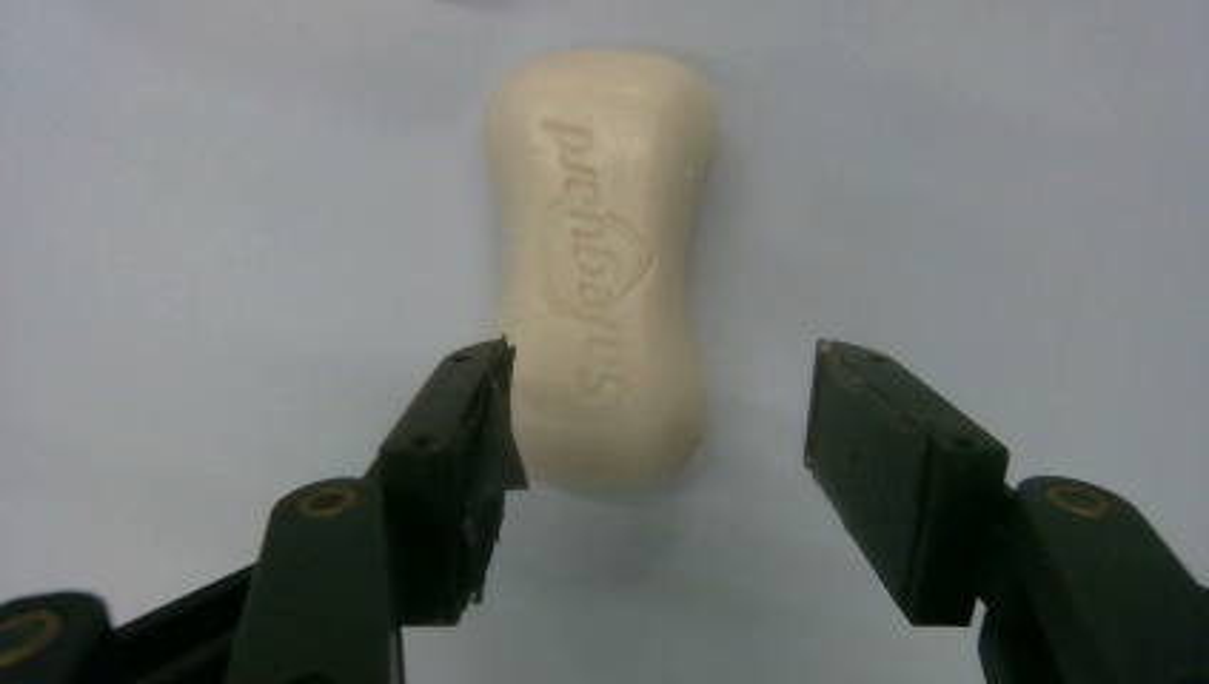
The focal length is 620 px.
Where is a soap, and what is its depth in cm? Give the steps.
Pixel: (603, 115)
Opposite edges: (601, 52), (601, 483)
Size in pixels = 483 - 52 = 431 px
True size ≈ 9.2 cm
Depth = focal length × true size / size in pixels = 620 × 9.2 / 431 = 13.2 cm
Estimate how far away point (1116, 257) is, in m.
0.146
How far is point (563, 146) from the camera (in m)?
0.127
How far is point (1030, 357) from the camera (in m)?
0.149
